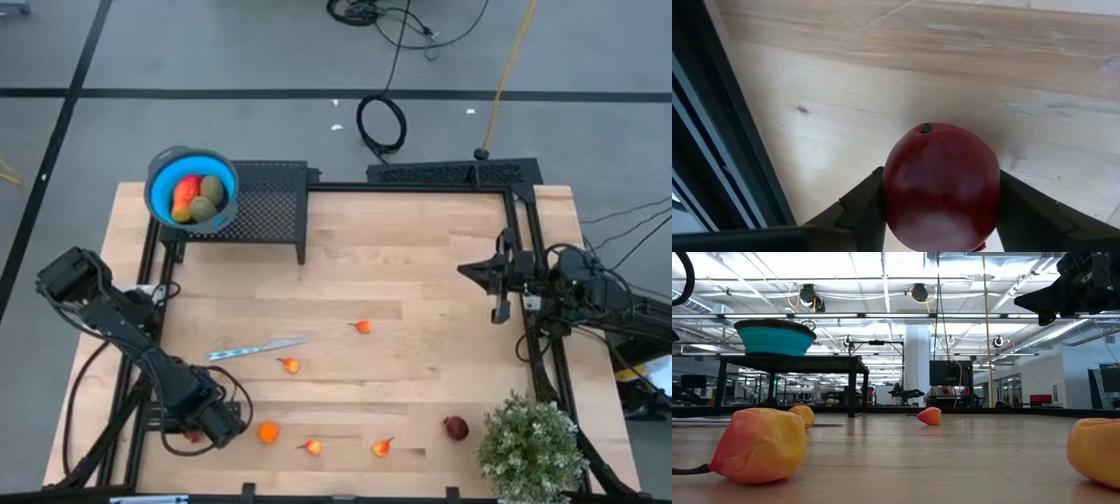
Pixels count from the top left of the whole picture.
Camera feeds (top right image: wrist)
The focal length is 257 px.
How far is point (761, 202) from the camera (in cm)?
15.9
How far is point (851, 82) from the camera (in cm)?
10.4
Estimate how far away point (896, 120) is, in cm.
10.9
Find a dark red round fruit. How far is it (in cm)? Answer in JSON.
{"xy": [942, 186], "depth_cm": 8.4}
